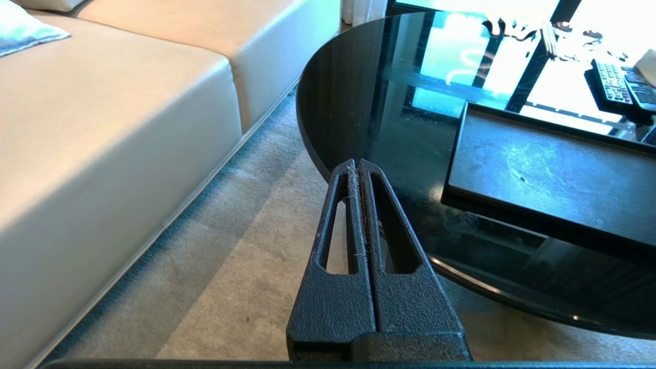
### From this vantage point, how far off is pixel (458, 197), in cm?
51.1

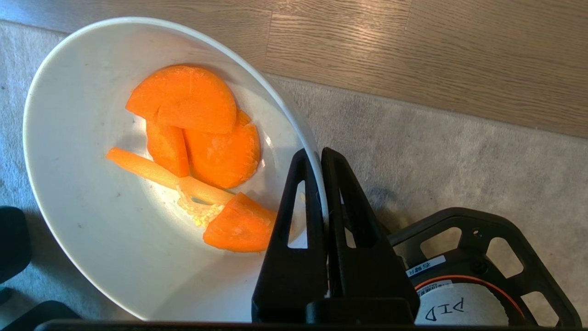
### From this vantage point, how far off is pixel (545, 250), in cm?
76.7

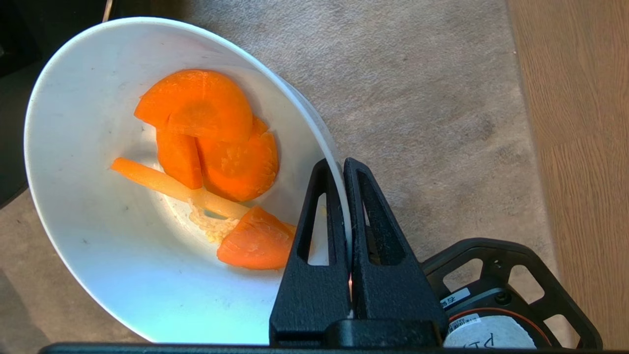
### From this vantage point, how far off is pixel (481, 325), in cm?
21.7

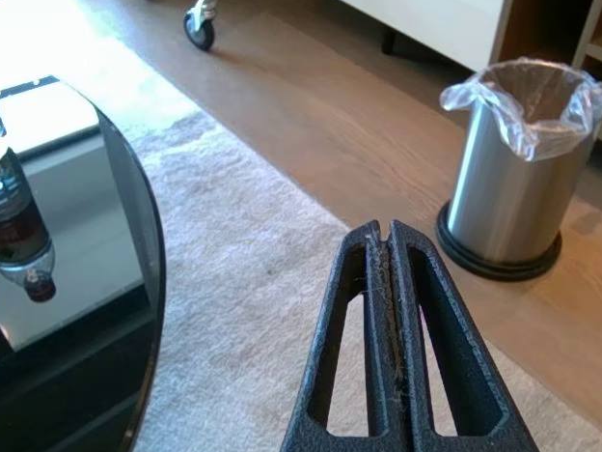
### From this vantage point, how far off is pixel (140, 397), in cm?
41.5

